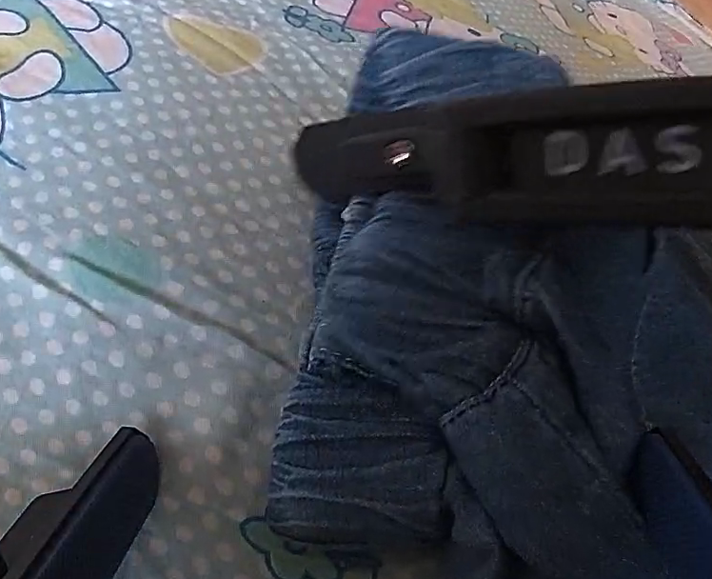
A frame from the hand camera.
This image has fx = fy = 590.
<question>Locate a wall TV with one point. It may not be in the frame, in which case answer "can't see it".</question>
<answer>can't see it</answer>
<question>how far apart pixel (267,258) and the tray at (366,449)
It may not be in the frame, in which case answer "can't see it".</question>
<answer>can't see it</answer>
